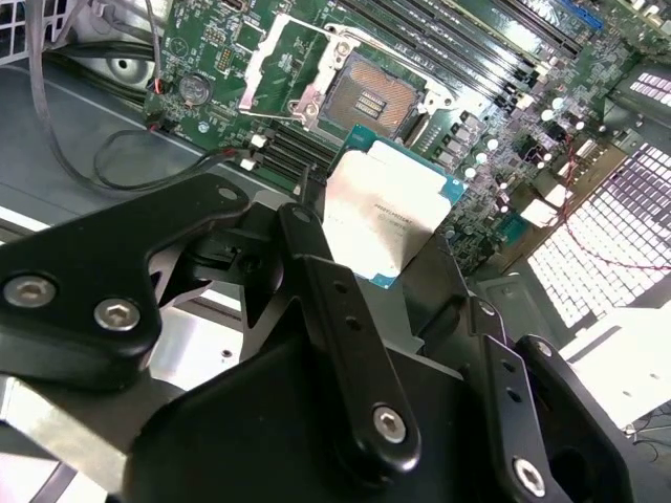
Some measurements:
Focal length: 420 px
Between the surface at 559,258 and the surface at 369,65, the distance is 19 cm.
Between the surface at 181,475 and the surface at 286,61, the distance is 28 cm.
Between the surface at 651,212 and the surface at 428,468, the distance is 26 cm.
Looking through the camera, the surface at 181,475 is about 5 cm away.
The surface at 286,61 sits 28 cm from the camera.
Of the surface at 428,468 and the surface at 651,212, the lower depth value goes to the surface at 428,468.
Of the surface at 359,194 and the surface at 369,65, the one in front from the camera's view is the surface at 359,194.
